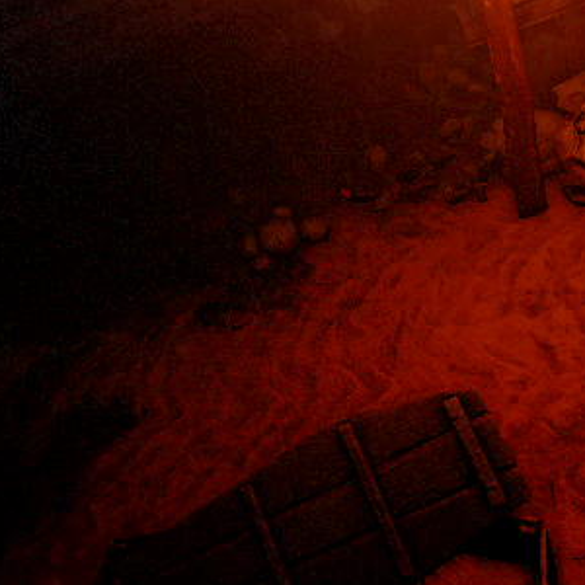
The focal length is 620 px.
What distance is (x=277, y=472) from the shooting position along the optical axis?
258cm

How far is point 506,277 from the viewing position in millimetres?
3872

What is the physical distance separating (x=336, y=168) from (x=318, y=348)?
2.45m

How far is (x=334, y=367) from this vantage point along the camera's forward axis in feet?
12.5

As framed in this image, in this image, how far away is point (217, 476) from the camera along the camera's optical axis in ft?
11.4

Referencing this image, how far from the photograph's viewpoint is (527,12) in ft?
15.0

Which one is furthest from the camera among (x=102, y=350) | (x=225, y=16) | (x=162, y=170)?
(x=225, y=16)

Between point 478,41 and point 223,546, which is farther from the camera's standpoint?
point 478,41

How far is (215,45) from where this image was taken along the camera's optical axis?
914 centimetres

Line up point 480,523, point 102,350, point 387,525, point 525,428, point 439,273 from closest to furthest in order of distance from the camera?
point 480,523 → point 387,525 → point 525,428 → point 439,273 → point 102,350

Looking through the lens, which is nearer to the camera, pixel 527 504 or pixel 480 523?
pixel 480 523

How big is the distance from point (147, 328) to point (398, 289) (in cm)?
216

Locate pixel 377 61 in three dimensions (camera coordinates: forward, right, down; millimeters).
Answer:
(8085, 1086, -2747)

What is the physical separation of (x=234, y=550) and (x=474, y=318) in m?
1.97

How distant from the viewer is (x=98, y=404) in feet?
14.6

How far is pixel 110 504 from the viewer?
12.1 feet

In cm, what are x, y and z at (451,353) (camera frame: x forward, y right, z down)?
(351, 92, 37)

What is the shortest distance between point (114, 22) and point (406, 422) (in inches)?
321

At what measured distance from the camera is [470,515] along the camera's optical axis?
2.17m

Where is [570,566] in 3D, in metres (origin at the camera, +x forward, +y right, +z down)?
(2.23, 1.10, 1.08)

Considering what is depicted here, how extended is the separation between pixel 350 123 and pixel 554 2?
2.51 metres

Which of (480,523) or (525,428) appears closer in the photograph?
(480,523)

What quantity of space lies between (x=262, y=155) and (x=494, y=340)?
14.3ft
